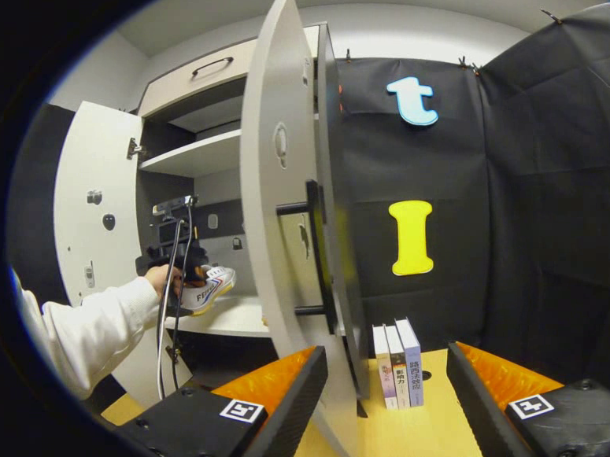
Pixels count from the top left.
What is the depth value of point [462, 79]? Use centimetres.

84.1

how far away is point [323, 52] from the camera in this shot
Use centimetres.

41.5

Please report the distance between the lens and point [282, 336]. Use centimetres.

18.5

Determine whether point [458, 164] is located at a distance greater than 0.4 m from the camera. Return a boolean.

True

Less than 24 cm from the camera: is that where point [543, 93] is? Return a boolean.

False

